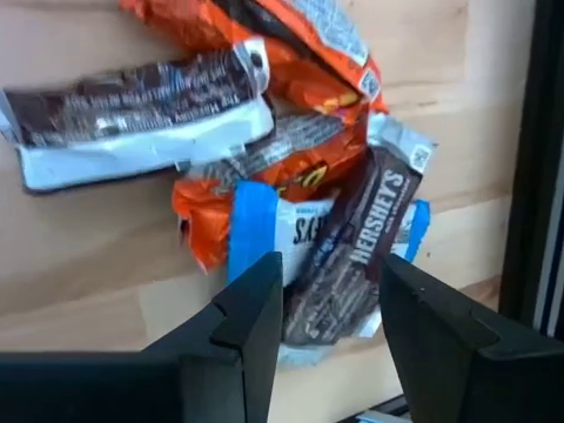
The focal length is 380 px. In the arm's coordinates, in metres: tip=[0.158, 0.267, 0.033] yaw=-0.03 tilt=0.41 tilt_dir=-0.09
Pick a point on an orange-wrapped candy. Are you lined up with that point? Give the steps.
Orange-wrapped candy: pixel (307, 156)
Where the gripper would land: (321, 254)
Offset right in the picture ≈ 0.000 m
Offset up in the picture ≈ 0.029 m
Picture right, in the arm's axes = (cos(yaw), sin(yaw)) = (cos(-0.03), sin(-0.03)) = (1.000, -0.030)
Picture up, in the arm's axes = (-sin(yaw), cos(yaw)) = (0.030, 1.000)
Move = offset right · picture right + offset up · picture up = 0.000 · (1.000, -0.030) + 0.029 · (0.030, 1.000) = (0.001, 0.029) m
New position = tip + move = (0.158, 0.267) + (0.001, 0.029) = (0.159, 0.296) m
Length of the move = √(0.001² + 0.029²) = 0.029 m
Lined up (within 0.02 m)? 0.029 ≥ 0.02, so no
